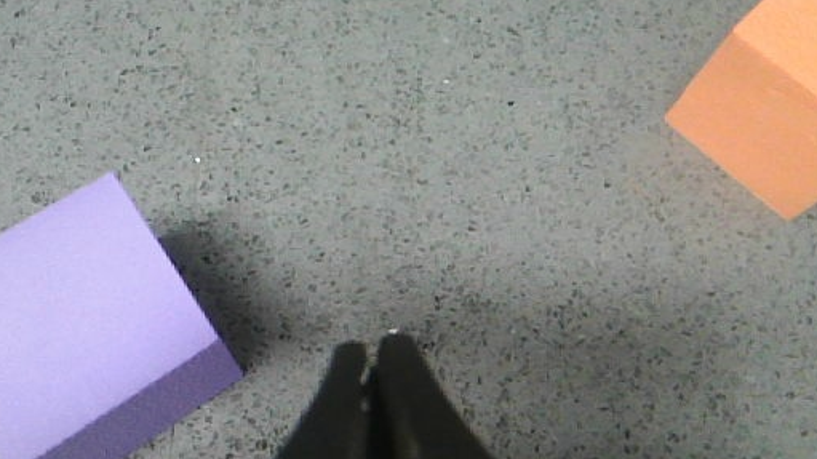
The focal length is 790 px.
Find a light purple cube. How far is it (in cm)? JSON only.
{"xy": [79, 346], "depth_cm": 20.9}
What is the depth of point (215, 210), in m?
0.288
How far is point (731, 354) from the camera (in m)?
0.277
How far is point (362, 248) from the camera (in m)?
0.285
